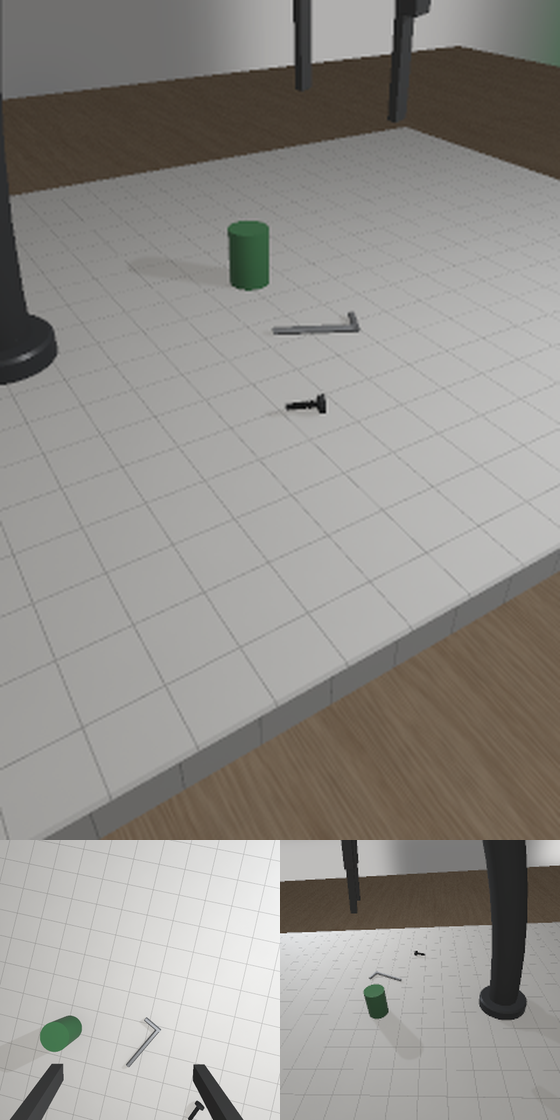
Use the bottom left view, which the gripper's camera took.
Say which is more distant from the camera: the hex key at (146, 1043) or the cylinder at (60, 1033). the hex key
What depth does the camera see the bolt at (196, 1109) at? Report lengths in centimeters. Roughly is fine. approximately 31 cm
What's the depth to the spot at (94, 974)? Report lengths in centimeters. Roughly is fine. approximately 33 cm
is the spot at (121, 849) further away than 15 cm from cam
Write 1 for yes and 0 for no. 1
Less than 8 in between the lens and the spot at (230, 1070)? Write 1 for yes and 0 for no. 0
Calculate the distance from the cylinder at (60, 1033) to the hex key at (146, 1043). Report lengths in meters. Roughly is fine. approximately 0.13 m
